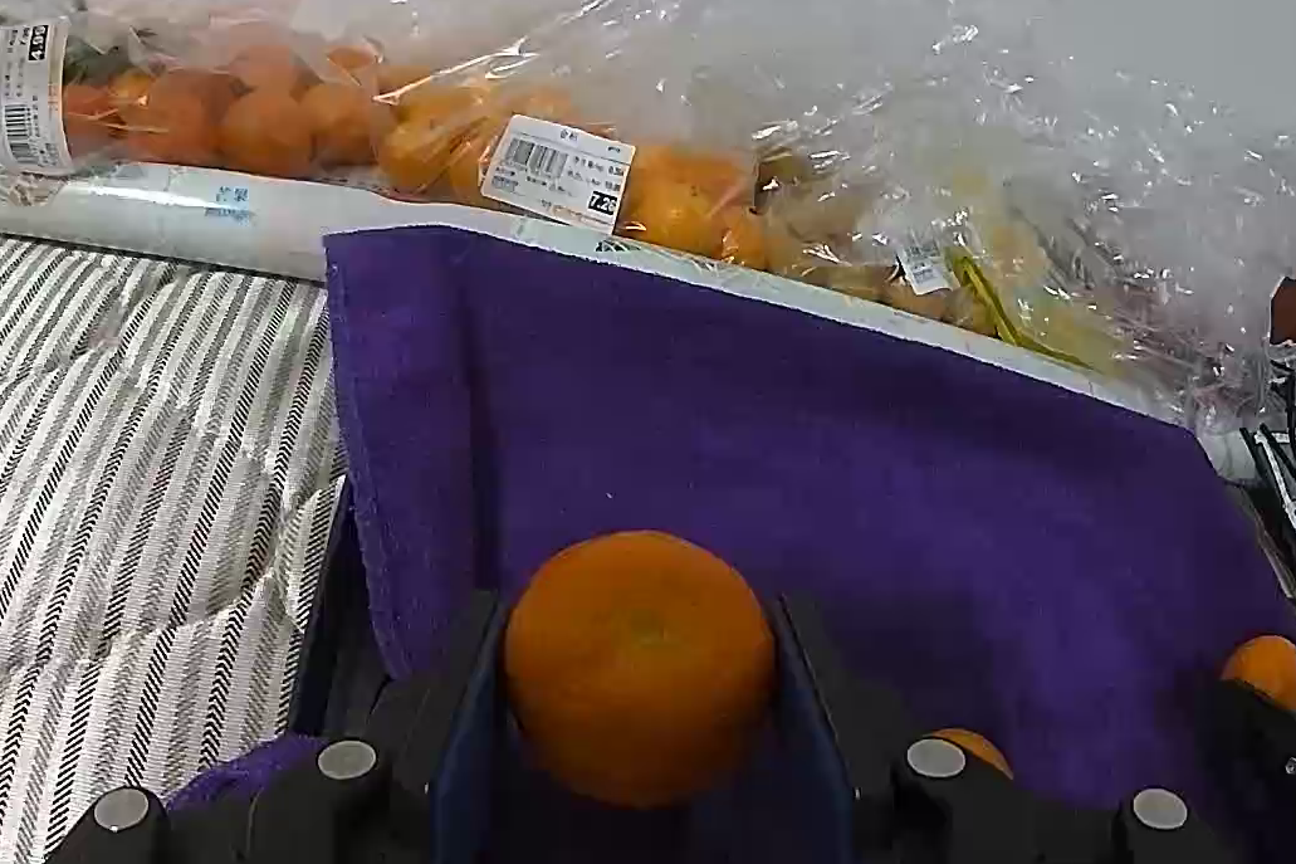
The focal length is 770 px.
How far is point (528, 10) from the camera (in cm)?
28.2
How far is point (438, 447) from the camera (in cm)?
17.2
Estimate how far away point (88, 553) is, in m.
0.153
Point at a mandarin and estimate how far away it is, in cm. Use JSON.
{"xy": [637, 663], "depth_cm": 9.8}
